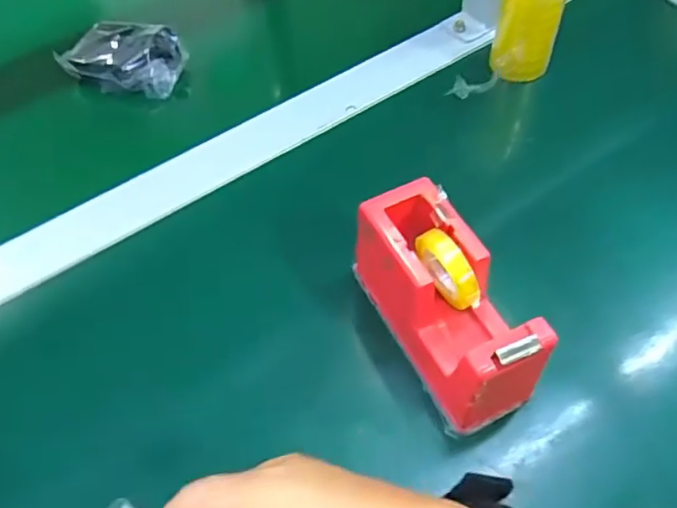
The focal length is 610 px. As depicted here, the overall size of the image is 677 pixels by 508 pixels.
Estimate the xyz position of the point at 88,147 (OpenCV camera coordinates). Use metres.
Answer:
(-0.335, -0.143, 0.801)

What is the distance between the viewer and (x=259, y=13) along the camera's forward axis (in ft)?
3.047

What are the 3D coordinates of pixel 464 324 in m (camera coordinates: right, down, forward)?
(0.075, 0.042, 0.367)

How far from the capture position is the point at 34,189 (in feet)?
2.564

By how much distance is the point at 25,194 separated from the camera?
2.541 ft

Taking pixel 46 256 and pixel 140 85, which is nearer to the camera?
pixel 46 256

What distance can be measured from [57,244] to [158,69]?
0.201 meters

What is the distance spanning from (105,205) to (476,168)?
34.4 cm

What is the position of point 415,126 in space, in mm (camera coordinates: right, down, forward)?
(68, -114, 549)

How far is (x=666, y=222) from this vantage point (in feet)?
2.688

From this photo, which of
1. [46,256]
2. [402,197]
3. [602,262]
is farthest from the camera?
[602,262]

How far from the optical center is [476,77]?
1.806ft

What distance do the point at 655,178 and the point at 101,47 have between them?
0.681 metres

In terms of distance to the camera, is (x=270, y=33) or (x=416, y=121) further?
(x=270, y=33)

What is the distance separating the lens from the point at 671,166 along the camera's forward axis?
0.789 m

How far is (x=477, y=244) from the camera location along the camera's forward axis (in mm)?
343

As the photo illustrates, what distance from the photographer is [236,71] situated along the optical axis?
0.945 m

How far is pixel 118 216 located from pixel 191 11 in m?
0.529

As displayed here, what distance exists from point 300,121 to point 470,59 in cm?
16.3

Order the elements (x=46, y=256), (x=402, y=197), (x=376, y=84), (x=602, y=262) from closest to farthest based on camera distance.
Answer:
(x=402, y=197), (x=46, y=256), (x=376, y=84), (x=602, y=262)

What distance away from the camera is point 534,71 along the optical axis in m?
0.538

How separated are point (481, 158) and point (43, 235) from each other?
39.6cm

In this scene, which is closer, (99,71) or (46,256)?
(46,256)
